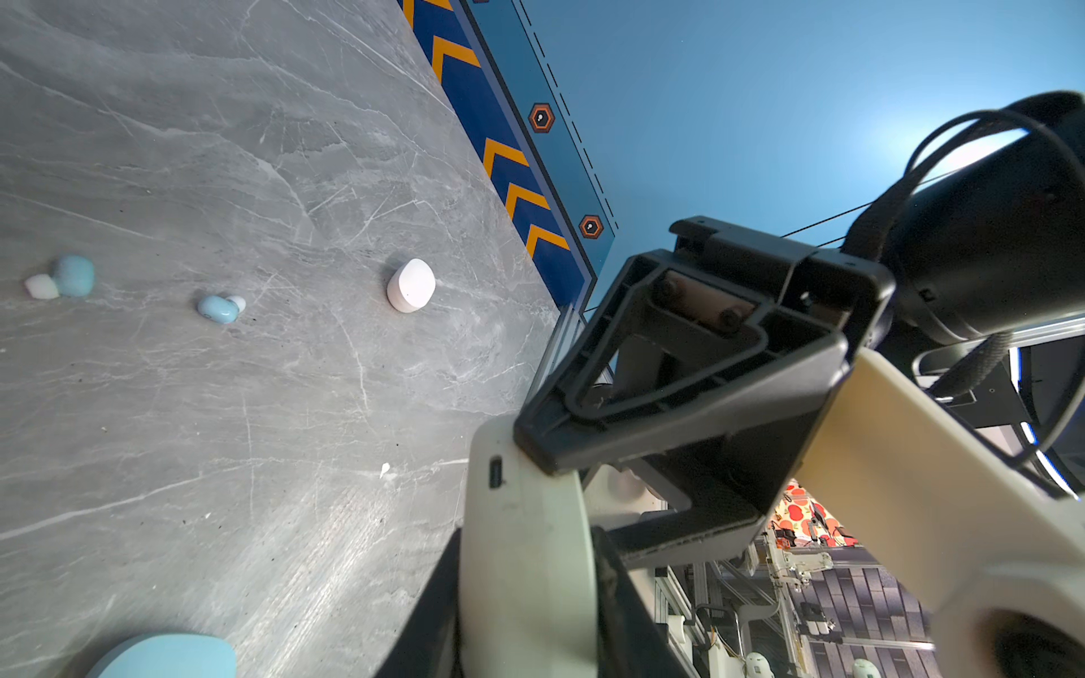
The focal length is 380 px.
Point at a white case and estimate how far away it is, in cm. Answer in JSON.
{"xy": [411, 286], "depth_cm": 39.4}
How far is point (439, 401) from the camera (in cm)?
41.7
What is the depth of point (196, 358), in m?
0.248
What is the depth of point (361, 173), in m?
0.412
